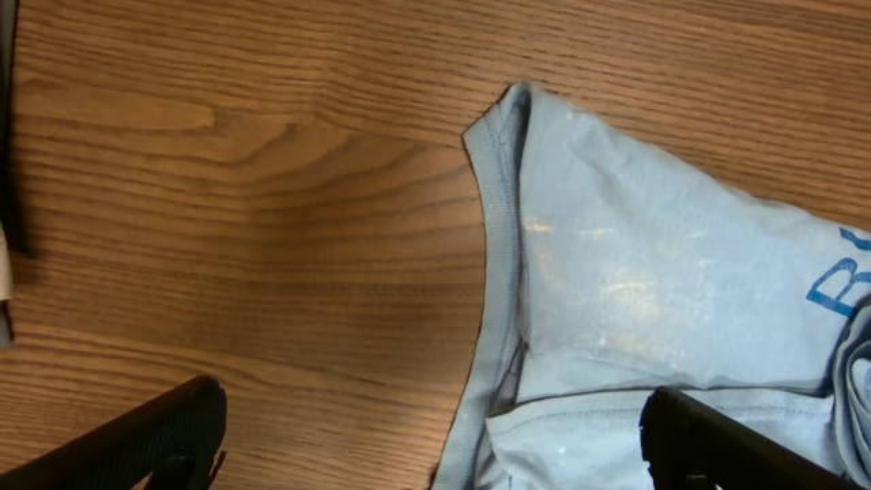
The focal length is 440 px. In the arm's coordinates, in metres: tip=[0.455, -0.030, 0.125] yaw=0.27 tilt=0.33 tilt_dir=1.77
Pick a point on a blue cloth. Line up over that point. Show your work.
Blue cloth: pixel (670, 281)
Going straight down, the gripper lands at: (430, 279)
Offset right in the image: about 0.118 m
Offset up in the image: about 0.002 m
Image right, in the arm's axes = (cos(yaw), sin(yaw)) = (cos(0.27), sin(0.27)) = (0.964, 0.267)
Image up, in the arm's axes = (-sin(yaw), cos(yaw)) = (-0.267, 0.964)
Move = offset right * image right + offset up * image up = 0.118 * (0.964, 0.267) + 0.002 * (-0.267, 0.964) = (0.113, 0.033) m
New position = tip + move = (0.455, -0.030) + (0.113, 0.033) = (0.568, 0.003) m
Distance to move = sqrt(0.113^2 + 0.033^2) = 0.118 m
Lined up to begin with (within 0.02 m)? 0.118 >= 0.02, so no
